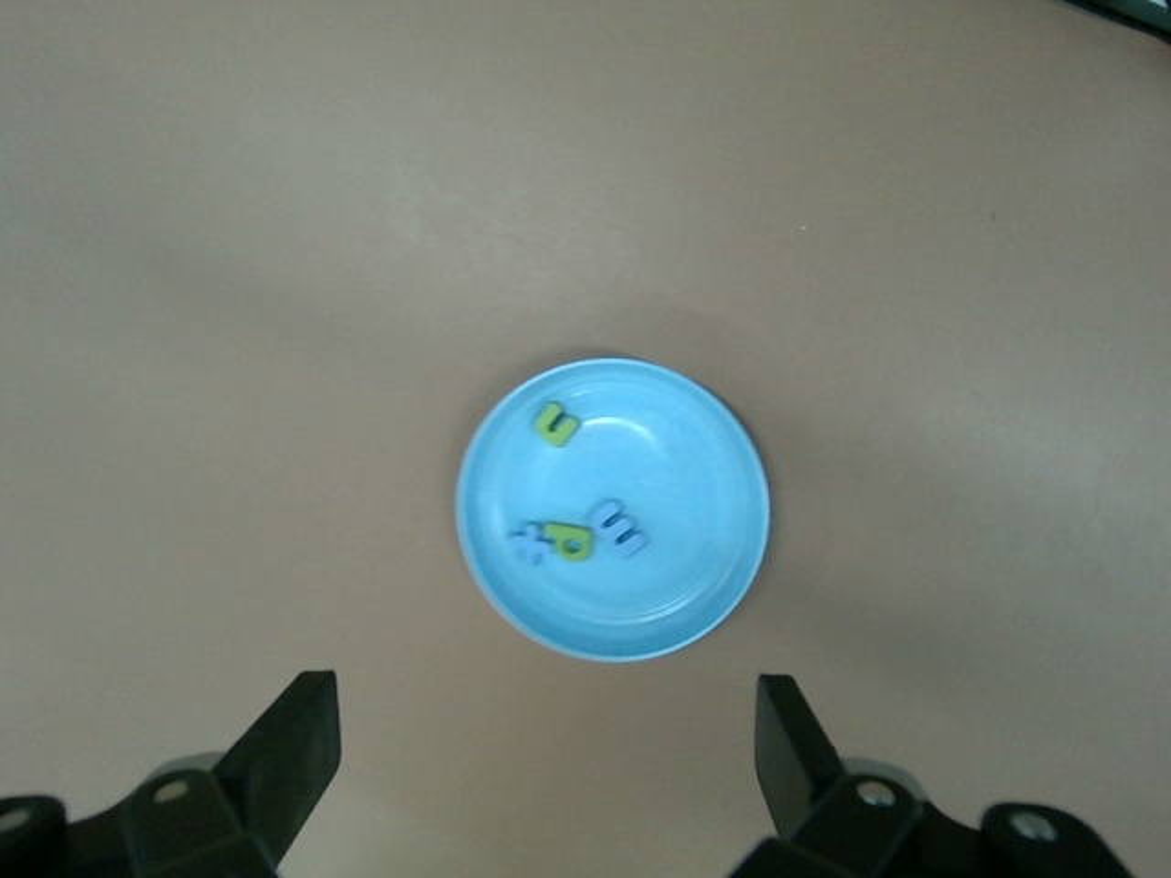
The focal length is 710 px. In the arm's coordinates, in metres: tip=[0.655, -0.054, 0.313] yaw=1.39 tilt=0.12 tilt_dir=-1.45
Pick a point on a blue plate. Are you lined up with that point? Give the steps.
Blue plate: pixel (613, 509)
Spot straight below the gripper: (629, 482)
Error right in the picture ≈ -0.010 m
Error up in the picture ≈ -0.017 m
Picture right, in the arm's axes = (cos(yaw), sin(yaw)) = (cos(1.39), sin(1.39)) = (0.180, 0.984)
Picture up, in the arm's axes = (-sin(yaw), cos(yaw)) = (-0.984, 0.180)
Move = error right · picture right + error up · picture up = -0.010 · (0.180, 0.984) + (-0.017) · (-0.984, 0.180) = (0.015, -0.013) m
Goal = tip + move = (0.655, -0.054) + (0.015, -0.013) = (0.670, -0.067) m
Distance to move = √(0.015² + (-0.013)²) = 0.01985 m
Lined up (within 0.02 m)? 0.01985 < 0.02, so yes
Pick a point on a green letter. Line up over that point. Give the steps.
Green letter: pixel (575, 544)
Spot straight below the gripper: (629, 482)
Error right in the picture ≈ -0.037 m
Error up in the picture ≈ -0.043 m
Picture right, in the arm's axes = (cos(yaw), sin(yaw)) = (cos(1.39), sin(1.39)) = (0.180, 0.984)
Picture up, in the arm's axes = (-sin(yaw), cos(yaw)) = (-0.984, 0.180)
Move = error right · picture right + error up · picture up = -0.037 · (0.180, 0.984) + (-0.043) · (-0.984, 0.180) = (0.036, -0.044) m
Goal = tip + move = (0.655, -0.054) + (0.036, -0.044) = (0.691, -0.098) m
Distance to move = √(0.036² + (-0.044)²) = 0.057 m
Lined up before moving (within 0.02 m)? 0.057 ≥ 0.02, so no
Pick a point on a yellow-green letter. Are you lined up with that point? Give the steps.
Yellow-green letter: pixel (557, 428)
Spot straight below the gripper: (629, 482)
Error right in the picture ≈ -0.046 m
Error up in the picture ≈ 0.036 m
Picture right, in the arm's axes = (cos(yaw), sin(yaw)) = (cos(1.39), sin(1.39)) = (0.180, 0.984)
Picture up, in the arm's axes = (-sin(yaw), cos(yaw)) = (-0.984, 0.180)
Move = error right · picture right + error up · picture up = -0.046 · (0.180, 0.984) + 0.036 · (-0.984, 0.180) = (-0.044, -0.039) m
Goal = tip + move = (0.655, -0.054) + (-0.044, -0.039) = (0.611, -0.093) m
Distance to move = √((-0.044)² + (-0.039)²) = 0.059 m
Lined up (within 0.02 m)? 0.059 ≥ 0.02, so no
